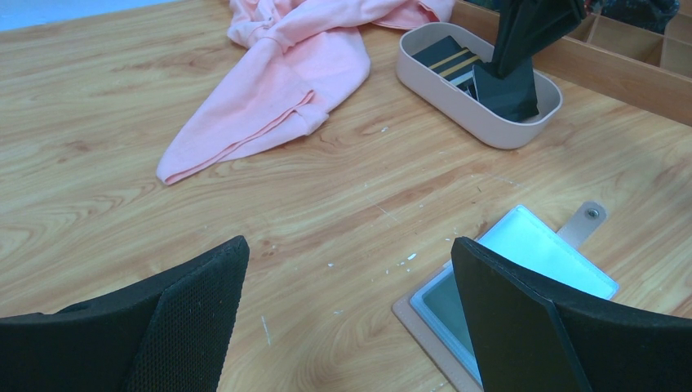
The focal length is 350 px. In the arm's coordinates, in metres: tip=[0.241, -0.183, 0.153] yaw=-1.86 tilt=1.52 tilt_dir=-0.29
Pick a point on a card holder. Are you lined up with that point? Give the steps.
Card holder: pixel (522, 253)
Where the gripper would land if it went straight down: (341, 338)
Error right in the picture ≈ 0.147 m
Error up in the picture ≈ 0.067 m
Picture right, in the arm's axes = (cos(yaw), sin(yaw)) = (cos(-1.86), sin(-1.86)) = (-0.285, -0.958)
Picture up, in the arm's axes = (-sin(yaw), cos(yaw)) = (0.958, -0.285)
Move = error right × picture right + error up × picture up = 0.147 × (-0.285, -0.958) + 0.067 × (0.958, -0.285) = (0.022, -0.160) m
New position = tip + move = (0.241, -0.183) + (0.022, -0.160) = (0.263, -0.343) m
Distance to move = √(0.022² + (-0.160)²) = 0.162 m
Lined up (within 0.02 m)? 0.162 ≥ 0.02, so no
